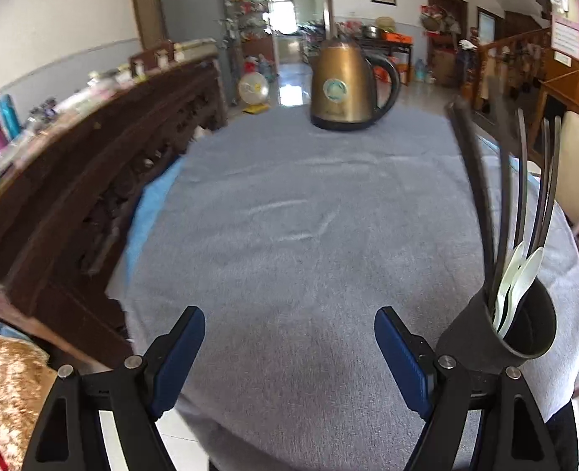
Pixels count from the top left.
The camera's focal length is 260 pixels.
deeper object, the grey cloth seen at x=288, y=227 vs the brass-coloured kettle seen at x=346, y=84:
the brass-coloured kettle
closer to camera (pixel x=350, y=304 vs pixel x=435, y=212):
pixel x=350, y=304
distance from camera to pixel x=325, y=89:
49.6 cm
